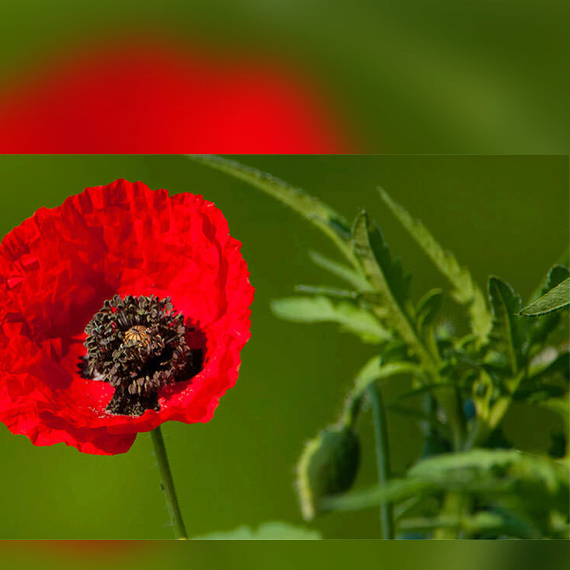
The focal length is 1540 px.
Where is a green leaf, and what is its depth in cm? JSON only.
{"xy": [287, 197], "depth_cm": 36.9}
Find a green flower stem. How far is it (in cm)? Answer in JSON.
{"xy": [382, 459], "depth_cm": 38.2}
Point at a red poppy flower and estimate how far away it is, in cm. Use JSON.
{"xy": [110, 318], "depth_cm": 38.0}
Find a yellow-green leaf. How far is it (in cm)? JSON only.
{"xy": [448, 269], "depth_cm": 37.3}
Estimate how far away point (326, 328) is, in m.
0.39
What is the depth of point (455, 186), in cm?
37.5
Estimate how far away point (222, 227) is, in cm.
37.1
